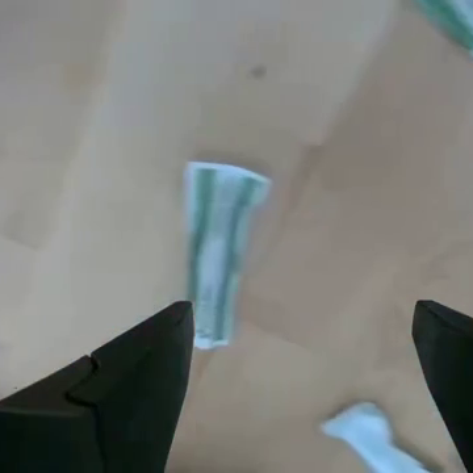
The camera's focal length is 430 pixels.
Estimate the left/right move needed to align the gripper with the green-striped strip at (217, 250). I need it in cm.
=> left: 3.0
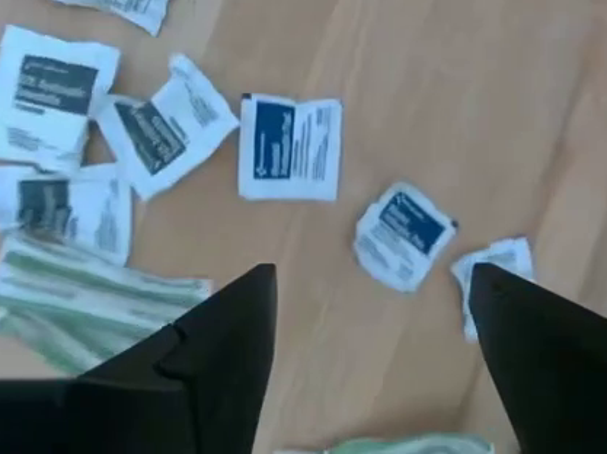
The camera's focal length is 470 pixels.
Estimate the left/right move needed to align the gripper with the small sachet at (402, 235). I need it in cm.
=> right: 2.7
